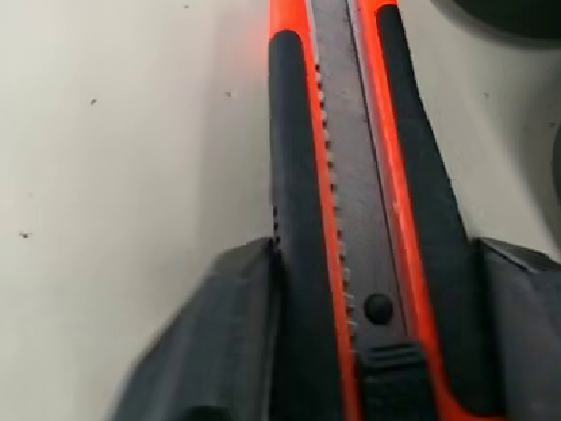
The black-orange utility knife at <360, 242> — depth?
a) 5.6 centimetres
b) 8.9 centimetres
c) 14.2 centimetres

b

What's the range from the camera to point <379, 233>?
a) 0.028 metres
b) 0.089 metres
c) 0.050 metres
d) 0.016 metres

b

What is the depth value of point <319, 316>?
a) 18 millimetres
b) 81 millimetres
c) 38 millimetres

b

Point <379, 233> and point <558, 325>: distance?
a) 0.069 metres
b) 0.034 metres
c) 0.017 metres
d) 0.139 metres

b

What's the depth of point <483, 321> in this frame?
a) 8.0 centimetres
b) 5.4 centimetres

a

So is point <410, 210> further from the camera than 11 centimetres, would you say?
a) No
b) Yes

a

